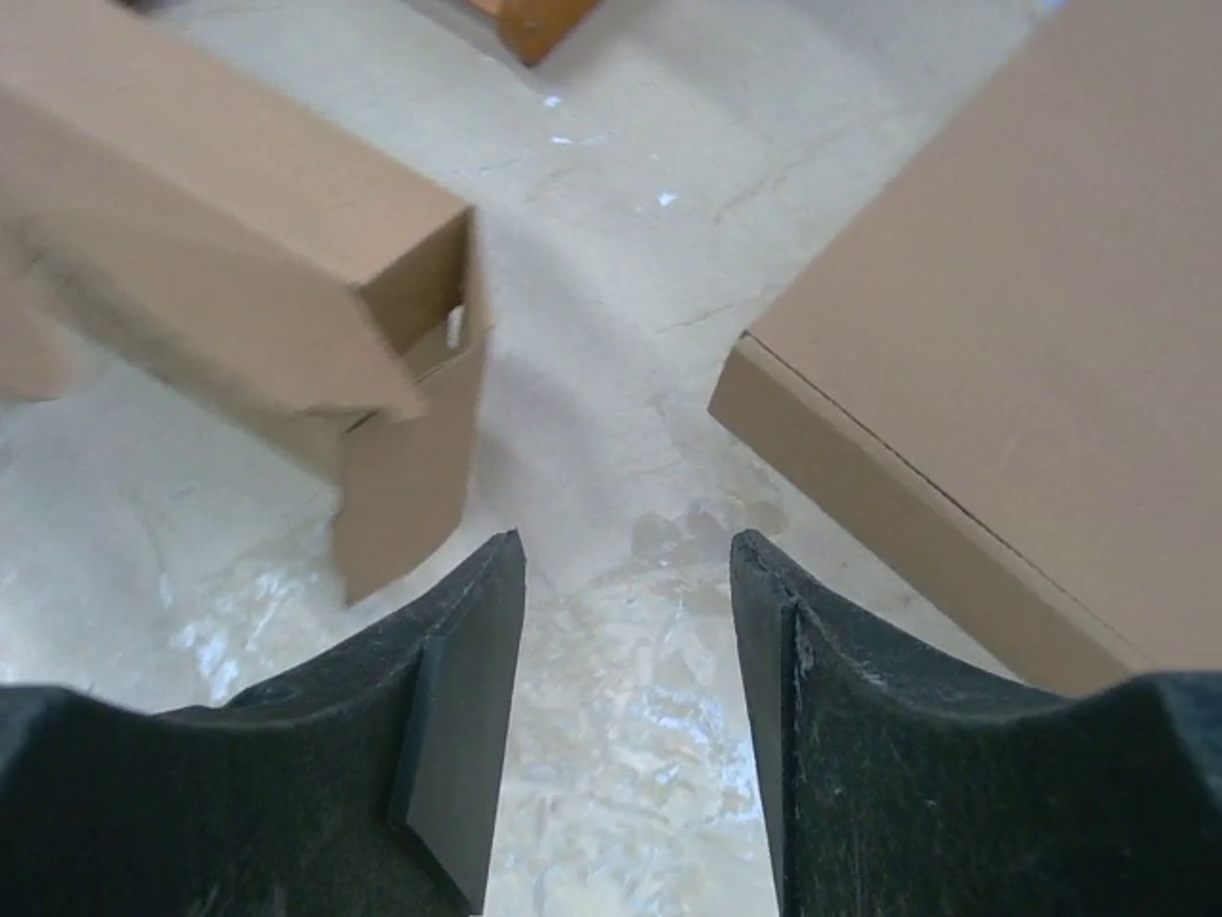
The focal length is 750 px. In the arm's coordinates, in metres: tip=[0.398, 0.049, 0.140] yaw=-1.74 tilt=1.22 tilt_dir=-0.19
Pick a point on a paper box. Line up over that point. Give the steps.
Paper box: pixel (260, 258)
Where the gripper would land: (598, 625)
Offset right in the image: about -0.092 m
Offset up in the image: about 0.080 m
Image right, in the arm's axes = (cos(yaw), sin(yaw)) = (cos(-1.74), sin(-1.74)) = (-0.168, -0.986)
Image up, in the arm's axes = (-sin(yaw), cos(yaw)) = (0.986, -0.168)
Move = offset right * image right + offset up * image up = -0.092 * (-0.168, -0.986) + 0.080 * (0.986, -0.168) = (0.094, 0.077) m
Goal = tip + move = (0.398, 0.049) + (0.094, 0.077) = (0.492, 0.126) m
Distance to move = sqrt(0.094^2 + 0.077^2) = 0.122 m
Lined up already (within 0.02 m)? 0.122 >= 0.02, so no
